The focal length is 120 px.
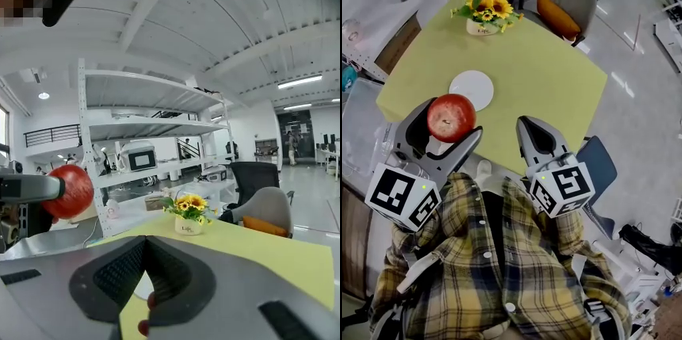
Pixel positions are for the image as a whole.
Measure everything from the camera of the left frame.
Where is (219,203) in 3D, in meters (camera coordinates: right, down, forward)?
(0.926, 0.593, 2.130)

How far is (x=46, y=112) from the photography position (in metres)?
3.946

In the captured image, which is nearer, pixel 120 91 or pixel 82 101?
pixel 82 101

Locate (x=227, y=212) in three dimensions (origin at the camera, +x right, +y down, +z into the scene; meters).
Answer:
(0.487, 0.343, 0.940)

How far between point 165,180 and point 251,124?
4.280m

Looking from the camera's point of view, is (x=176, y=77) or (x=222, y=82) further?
(x=222, y=82)

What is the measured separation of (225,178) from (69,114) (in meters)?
7.518

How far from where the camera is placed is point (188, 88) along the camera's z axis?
126.2 centimetres

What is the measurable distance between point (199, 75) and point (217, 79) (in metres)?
0.766

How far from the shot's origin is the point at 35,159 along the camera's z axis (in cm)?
408.4

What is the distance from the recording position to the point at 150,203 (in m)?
1.034

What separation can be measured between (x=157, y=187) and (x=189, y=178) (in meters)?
1.258

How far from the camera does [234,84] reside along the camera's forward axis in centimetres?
300.2

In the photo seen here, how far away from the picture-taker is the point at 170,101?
157.4 cm

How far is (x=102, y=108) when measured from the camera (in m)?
1.244

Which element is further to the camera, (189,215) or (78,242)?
(78,242)

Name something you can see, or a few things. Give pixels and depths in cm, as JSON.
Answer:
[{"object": "apple", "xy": [68, 191], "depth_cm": 10.2}]

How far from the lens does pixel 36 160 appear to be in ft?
13.730
